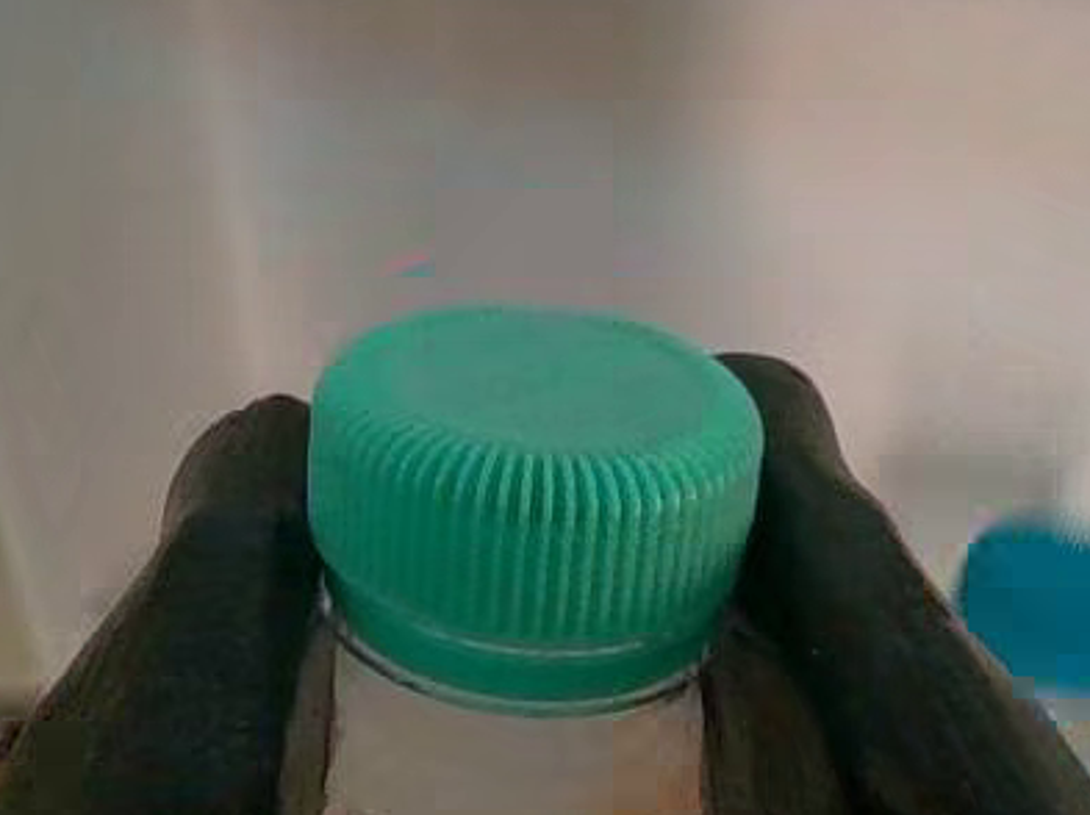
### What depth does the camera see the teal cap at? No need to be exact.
about 66 millimetres

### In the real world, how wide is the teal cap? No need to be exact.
about 29 millimetres

